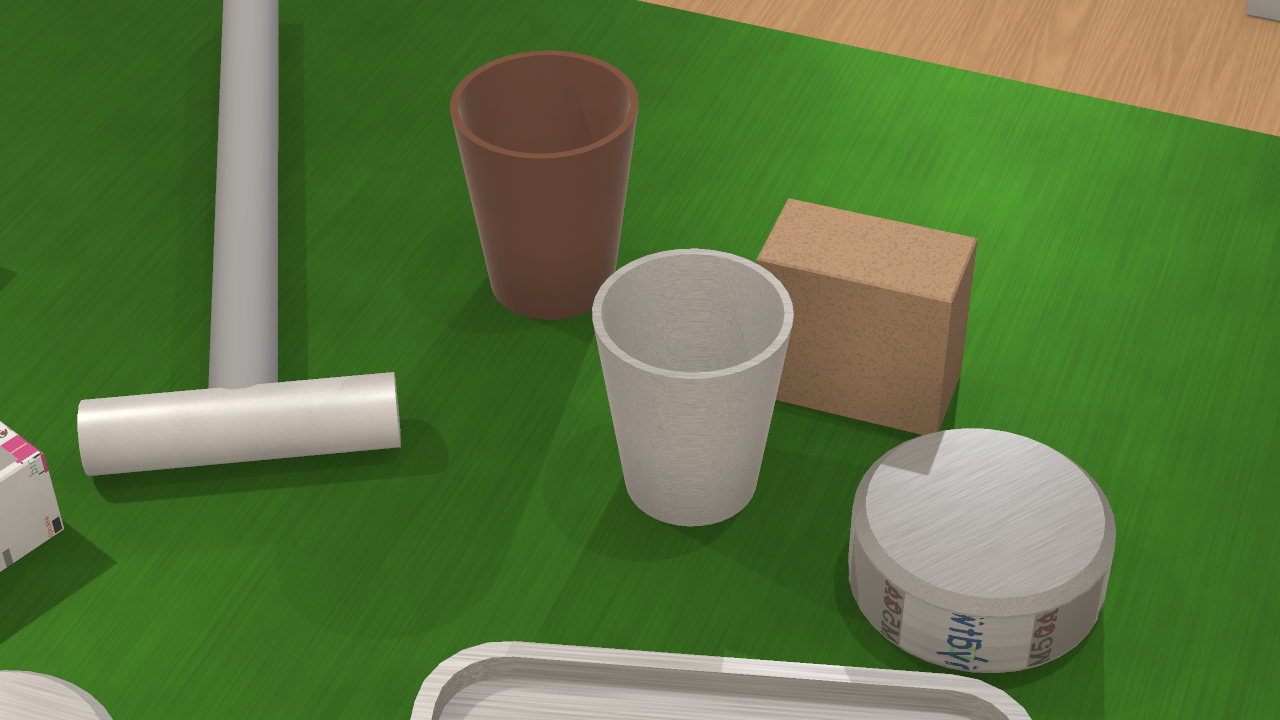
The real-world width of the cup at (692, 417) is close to 6 centimetres.
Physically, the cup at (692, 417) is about 9 centimetres in length.
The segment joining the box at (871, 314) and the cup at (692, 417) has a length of 9 centimetres.
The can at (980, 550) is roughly 8 centimetres across.
